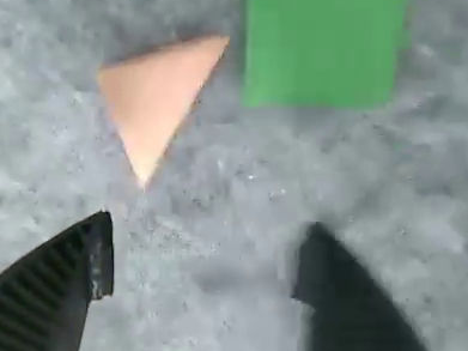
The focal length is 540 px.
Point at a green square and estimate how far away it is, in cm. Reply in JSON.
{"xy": [326, 29], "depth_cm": 12.8}
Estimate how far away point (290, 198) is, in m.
0.155
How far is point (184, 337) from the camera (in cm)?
17.7
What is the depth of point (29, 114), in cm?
15.1
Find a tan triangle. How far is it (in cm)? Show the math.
Position in the image: (156, 97)
Edges: (107, 66), (188, 113)
Size in the image = sqrt((188 - 107)^2 + (113 - 66)^2) = 94 px
True size: about 2.5 cm
Distance = focal length * true size / size in the image = 540 * 2.5 / 94 = 14.4 cm
